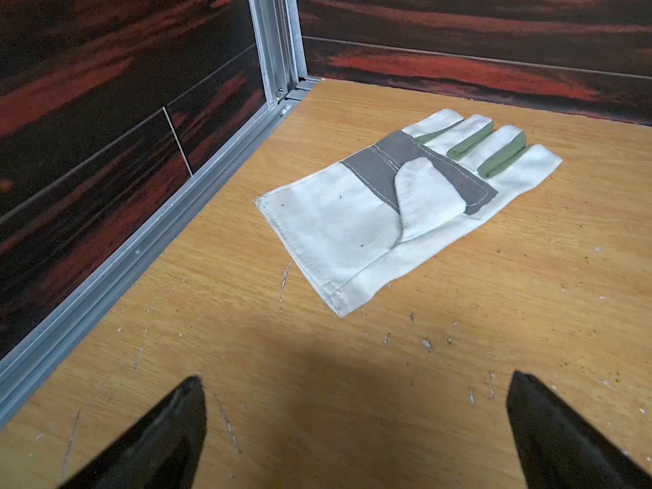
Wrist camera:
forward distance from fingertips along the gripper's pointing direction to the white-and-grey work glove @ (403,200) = 0.169 metres
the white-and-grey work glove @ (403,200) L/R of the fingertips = Right
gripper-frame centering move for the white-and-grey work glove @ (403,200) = 0.043 metres to the right / 0.021 metres down
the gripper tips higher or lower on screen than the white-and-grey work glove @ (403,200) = Lower
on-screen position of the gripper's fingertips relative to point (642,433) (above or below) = Above
